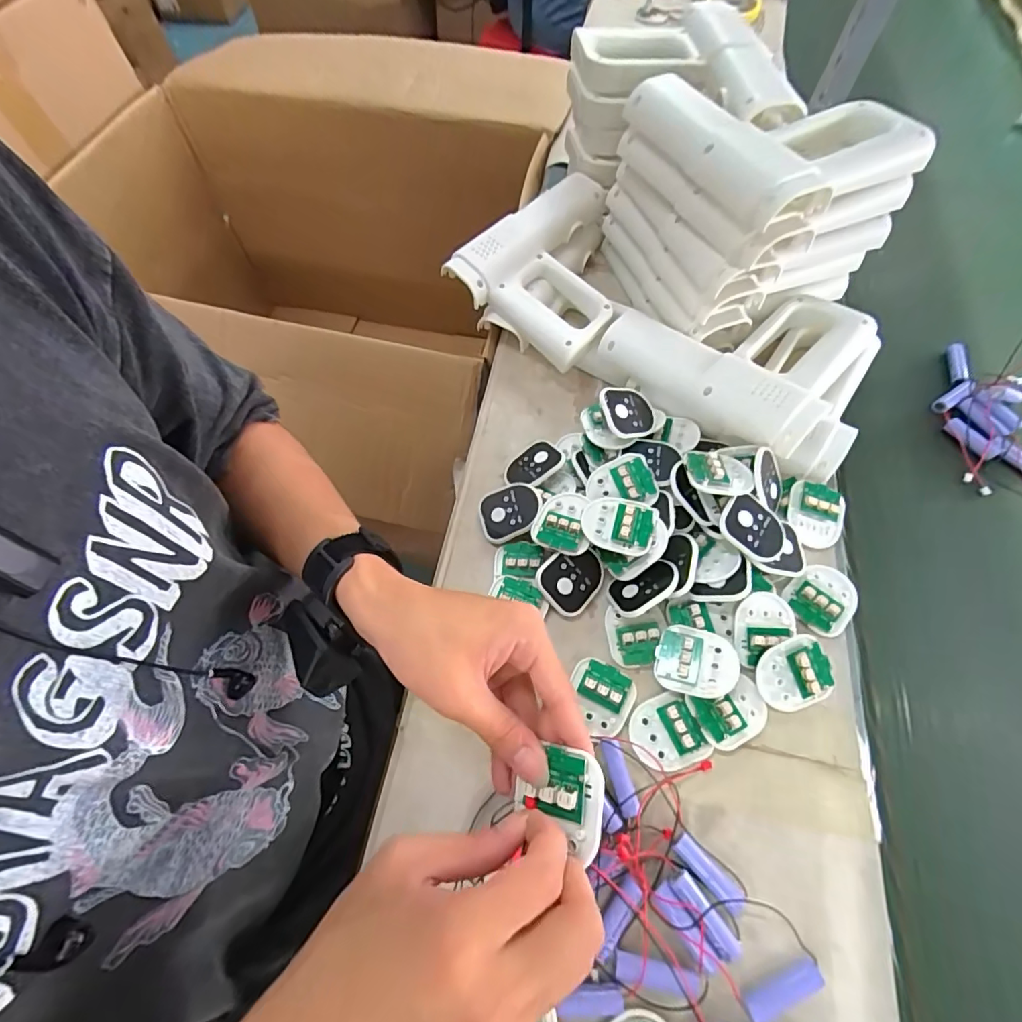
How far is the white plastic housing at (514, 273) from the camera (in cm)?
54.7
